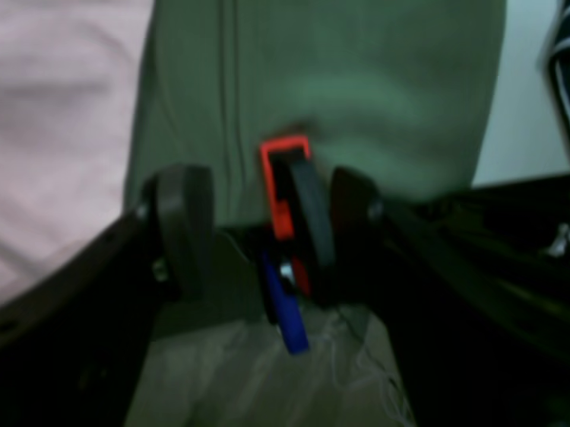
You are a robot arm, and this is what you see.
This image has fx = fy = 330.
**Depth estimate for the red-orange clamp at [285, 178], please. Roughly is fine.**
about 17cm

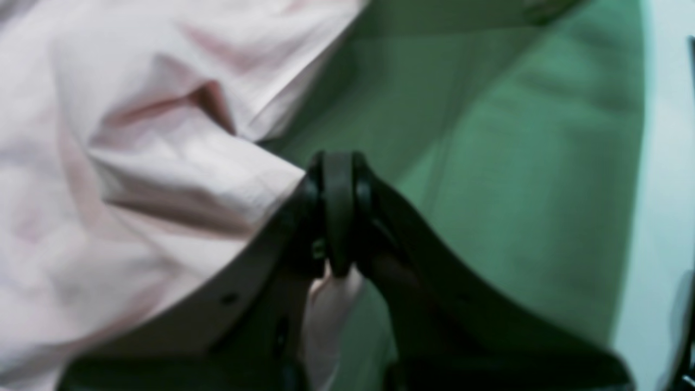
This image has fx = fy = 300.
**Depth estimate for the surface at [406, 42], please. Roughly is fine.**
about 22cm

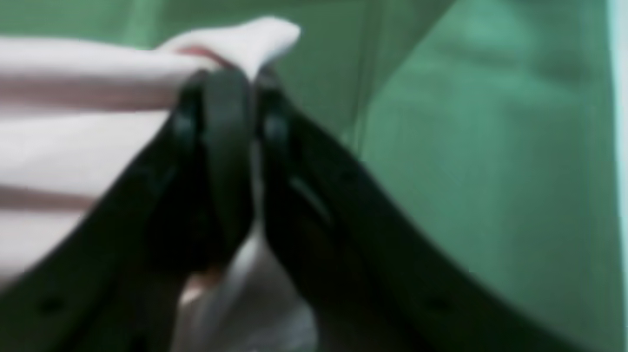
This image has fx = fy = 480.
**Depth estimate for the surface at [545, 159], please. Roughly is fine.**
about 31cm

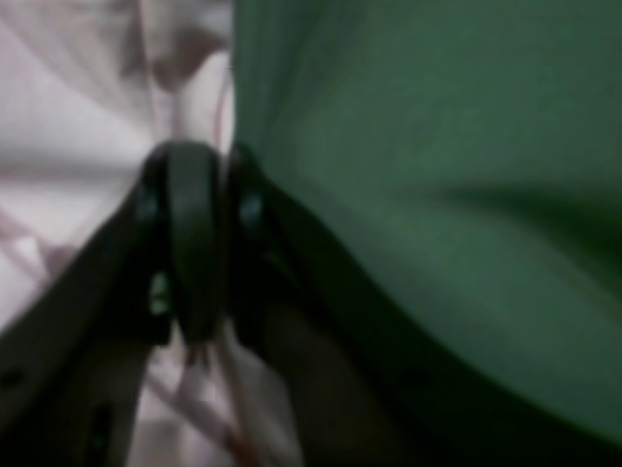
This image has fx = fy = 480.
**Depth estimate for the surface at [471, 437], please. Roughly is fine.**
about 5cm

